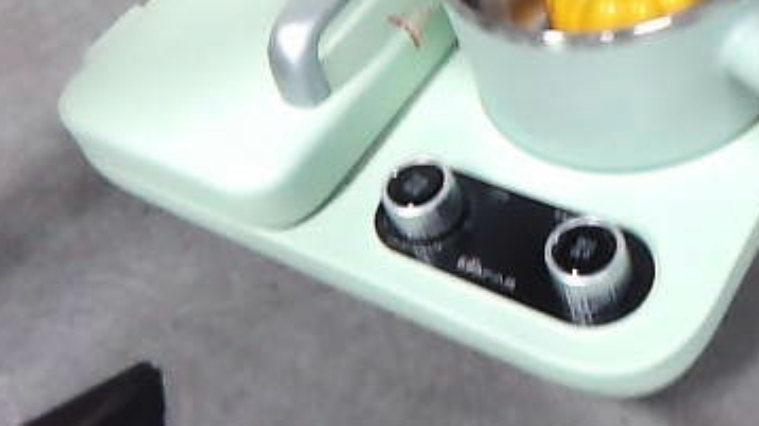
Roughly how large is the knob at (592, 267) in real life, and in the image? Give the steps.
True span ≈ 3.9 cm
Edges: (569, 219), (611, 307)
Span in pixels = √((611 - 569)² + (307 - 219)²) = 98 px
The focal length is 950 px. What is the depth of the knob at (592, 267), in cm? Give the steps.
Distance from the camera = focal length · true span / span in pixels = 950 · 3.9 / 98 = 37.8 cm
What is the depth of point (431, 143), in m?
0.46
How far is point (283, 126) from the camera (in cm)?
44.1
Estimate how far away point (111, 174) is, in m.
0.50
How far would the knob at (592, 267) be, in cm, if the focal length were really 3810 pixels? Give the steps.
Distance from the camera = focal length · true span / span in pixels = 3810 · 3.9 / 98 = 151.6 cm
